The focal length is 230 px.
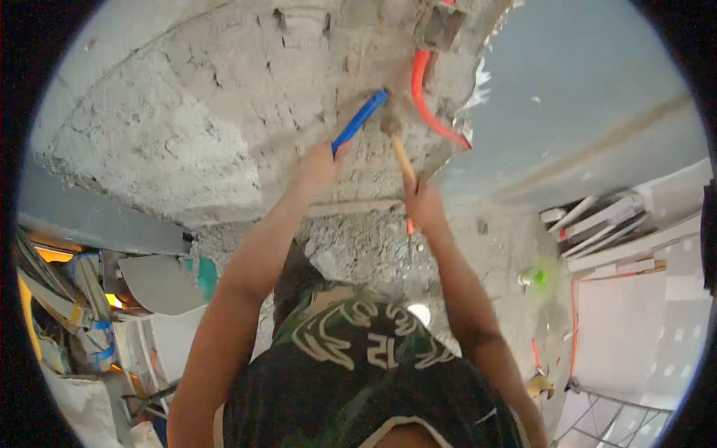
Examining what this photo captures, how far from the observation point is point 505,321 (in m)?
1.64

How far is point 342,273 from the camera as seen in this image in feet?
4.50

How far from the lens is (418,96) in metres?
0.37

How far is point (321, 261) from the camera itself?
4.370 ft

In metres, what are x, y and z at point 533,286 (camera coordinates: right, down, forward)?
(1.494, 0.450, 1.680)

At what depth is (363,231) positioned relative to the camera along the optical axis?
4.547 ft

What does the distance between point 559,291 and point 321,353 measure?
2444 mm

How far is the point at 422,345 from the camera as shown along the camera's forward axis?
299mm

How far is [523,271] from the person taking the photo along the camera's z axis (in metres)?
1.70

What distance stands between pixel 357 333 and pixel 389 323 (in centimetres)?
5.7

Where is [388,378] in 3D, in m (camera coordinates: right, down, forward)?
(0.020, 0.160, 0.224)

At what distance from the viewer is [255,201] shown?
104.1cm

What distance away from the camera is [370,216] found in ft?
4.56

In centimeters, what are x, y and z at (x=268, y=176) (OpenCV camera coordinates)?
(-39.3, -23.4, 80.0)
